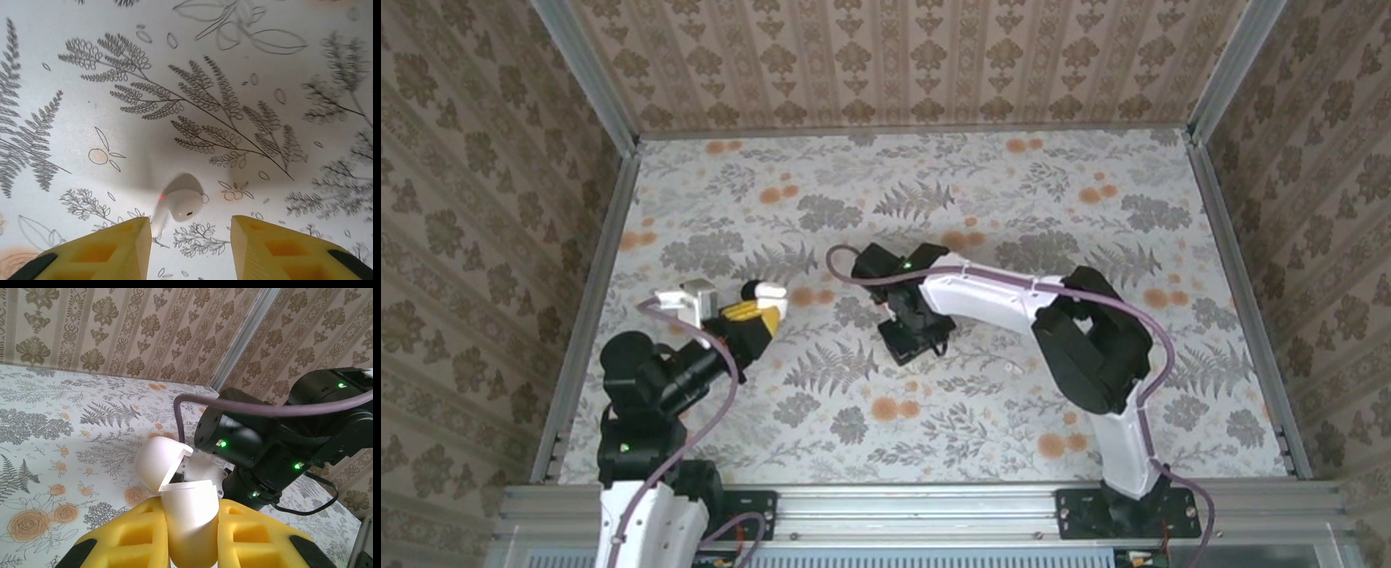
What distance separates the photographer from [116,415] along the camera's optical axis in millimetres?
522

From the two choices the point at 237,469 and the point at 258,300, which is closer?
the point at 237,469

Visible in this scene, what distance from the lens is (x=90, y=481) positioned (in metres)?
0.355

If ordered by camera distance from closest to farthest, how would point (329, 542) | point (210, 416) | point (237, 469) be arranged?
point (210, 416)
point (237, 469)
point (329, 542)

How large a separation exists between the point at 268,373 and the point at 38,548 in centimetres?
87.0

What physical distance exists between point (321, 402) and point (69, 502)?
1.086 ft

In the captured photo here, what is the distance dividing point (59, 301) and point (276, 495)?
0.581m

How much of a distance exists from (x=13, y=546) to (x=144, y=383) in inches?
21.68

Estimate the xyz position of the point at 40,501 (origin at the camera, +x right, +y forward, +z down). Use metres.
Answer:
(-0.195, 0.297, 0.096)

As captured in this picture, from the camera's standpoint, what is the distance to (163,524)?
68 millimetres

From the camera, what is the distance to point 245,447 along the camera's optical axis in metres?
0.220

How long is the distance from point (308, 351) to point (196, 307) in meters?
0.413

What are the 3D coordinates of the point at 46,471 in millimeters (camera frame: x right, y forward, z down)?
(-211, 334, 64)

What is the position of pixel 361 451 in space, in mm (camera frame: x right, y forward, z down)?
(537, 694, 72)

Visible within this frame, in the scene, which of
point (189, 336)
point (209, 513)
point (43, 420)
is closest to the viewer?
point (209, 513)

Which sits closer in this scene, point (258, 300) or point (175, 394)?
point (175, 394)

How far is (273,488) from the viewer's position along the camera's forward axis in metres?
0.249

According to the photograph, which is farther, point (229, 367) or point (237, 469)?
point (229, 367)

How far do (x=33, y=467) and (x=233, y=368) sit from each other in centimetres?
85.0

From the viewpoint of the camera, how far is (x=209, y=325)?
809 millimetres

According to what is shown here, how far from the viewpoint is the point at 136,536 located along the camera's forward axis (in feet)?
0.226

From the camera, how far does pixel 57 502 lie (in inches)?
12.06

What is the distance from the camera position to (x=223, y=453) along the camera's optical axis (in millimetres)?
222
